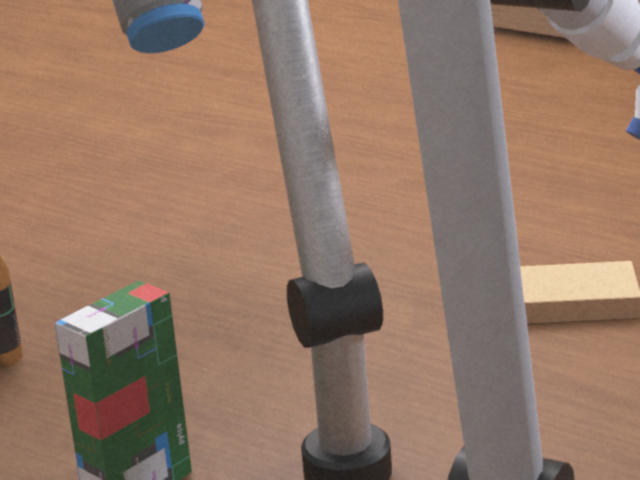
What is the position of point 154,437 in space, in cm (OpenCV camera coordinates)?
(-13.7, 16.3, 148.6)

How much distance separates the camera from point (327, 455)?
4.844 ft

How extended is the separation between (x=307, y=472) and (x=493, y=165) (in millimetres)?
511

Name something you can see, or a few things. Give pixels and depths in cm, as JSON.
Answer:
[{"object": "box", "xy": [125, 387], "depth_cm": 144.6}]

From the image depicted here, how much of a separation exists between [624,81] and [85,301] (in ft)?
2.631

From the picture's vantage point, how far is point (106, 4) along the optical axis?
2.695 m

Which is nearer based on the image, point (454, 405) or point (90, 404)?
point (90, 404)

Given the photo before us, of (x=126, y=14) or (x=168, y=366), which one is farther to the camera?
(x=126, y=14)

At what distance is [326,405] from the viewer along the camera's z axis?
1.459 meters

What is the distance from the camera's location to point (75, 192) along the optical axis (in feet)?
6.821

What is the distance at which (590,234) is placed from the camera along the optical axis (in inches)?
74.14

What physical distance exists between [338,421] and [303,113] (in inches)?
10.12

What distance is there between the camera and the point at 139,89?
236.4 cm

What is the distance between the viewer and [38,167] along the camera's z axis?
2.153 meters

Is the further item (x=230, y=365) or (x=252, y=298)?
(x=252, y=298)

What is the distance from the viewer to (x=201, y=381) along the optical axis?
1669mm

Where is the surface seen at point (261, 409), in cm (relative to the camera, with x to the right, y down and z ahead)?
(-5.3, 15.3, 161.6)

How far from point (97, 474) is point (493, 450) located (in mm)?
418
